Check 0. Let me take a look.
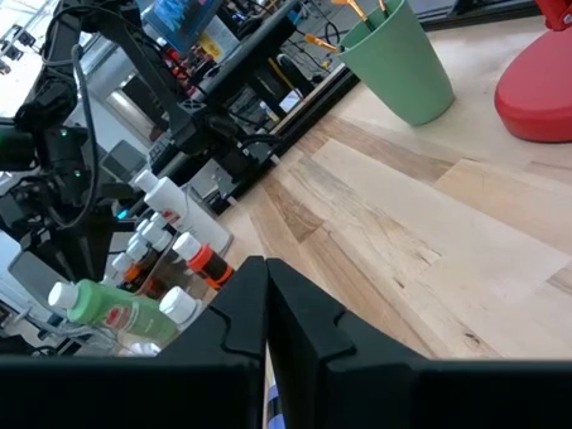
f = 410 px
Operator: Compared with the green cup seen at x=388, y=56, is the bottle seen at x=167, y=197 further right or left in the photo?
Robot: left
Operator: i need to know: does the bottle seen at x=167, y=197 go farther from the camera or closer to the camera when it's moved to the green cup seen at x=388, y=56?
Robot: closer
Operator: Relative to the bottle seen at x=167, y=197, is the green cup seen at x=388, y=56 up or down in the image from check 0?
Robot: up
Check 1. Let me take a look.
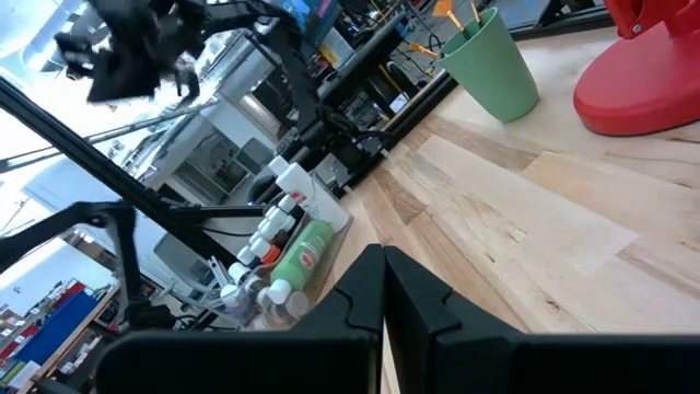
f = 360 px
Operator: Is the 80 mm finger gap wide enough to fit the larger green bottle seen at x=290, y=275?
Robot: yes
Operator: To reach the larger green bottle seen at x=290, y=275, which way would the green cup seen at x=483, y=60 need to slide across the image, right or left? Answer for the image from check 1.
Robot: left
